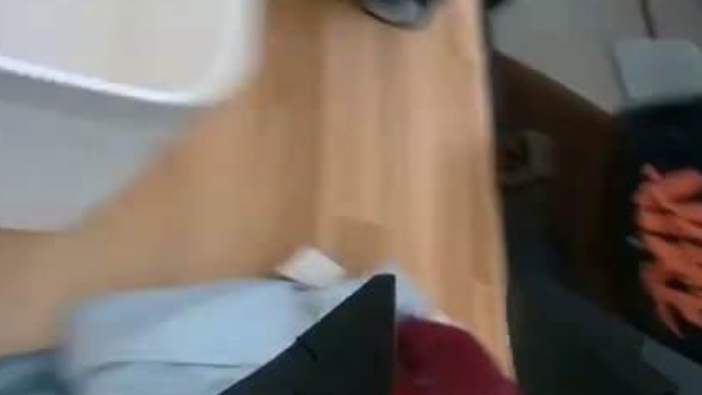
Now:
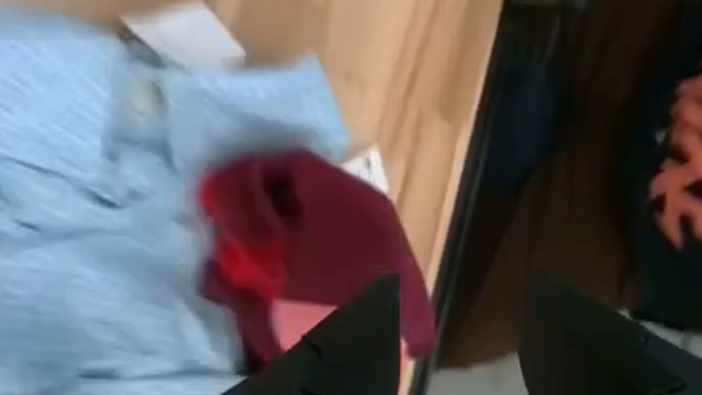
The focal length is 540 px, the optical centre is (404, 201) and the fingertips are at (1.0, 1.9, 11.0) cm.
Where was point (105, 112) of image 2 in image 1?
[289, 326]
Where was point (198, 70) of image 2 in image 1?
[328, 286]
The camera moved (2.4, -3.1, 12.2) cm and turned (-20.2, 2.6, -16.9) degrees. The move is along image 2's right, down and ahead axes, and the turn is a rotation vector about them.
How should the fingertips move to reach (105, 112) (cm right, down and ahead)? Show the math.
In image 1: (289, 326)
Lens distortion: small
Without the rotation = (289, 326) rotated by (20.2, -2.6, 16.9) degrees = (261, 93)
Disparity in x = 261 - 105 = 156 px
Pixels from centre = 261 - 404 = -143 px
Depth = (focal length × move right - pixels from centre × move ahead) / disparity = (540 × 2.4 - (-143) × 12.2) / 156 = (1296 - (-1744.6)) / 156 = 3040.6 / 156 = 19.5 cm
Right of the camera = (x - centre x) × depth / focal length = (105 - 404) × 19.5 / 540 = -10.8 cm
Down from the camera = (y - centre y) × depth / focal length = (112 - 201) × 19.5 / 540 = -3.2 cm
From the fingertips = (right, down, depth) - fingertips = (-10.8, -3.2, 19.5) - (1.0, 1.9, 11.0) = (-11.8, -5.1, 8.5) cm
Between the fingers? no
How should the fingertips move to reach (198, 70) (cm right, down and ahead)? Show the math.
In image 1: (328, 286)
Lens distortion: small
Without the rotation = (328, 286) rotated by (20.2, -2.6, 16.9) degrees = (308, 66)
Disparity in x = 308 - 198 = 110 px
Pixels from centre = 308 - 404 = -96 px
Depth = (focal length × move right - pixels from centre × move ahead) / disparity = (540 × 2.4 - (-96) × 12.2) / 110 = (1296 - (-1171.2)) / 110 = 2467.2 / 110 = 22.4 cm
Right of the camera = (x - centre x) × depth / focal length = (198 - 404) × 22.4 / 540 = -8.5 cm
Down from the camera = (y - centre y) × depth / focal length = (70 - 201) × 22.4 / 540 = -5.4 cm
From the fingertips = (right, down, depth) - fingertips = (-8.5, -5.4, 22.4) - (1.0, 1.9, 11.0) = (-9.5, -7.3, 11.4) cm
Between the fingers? no
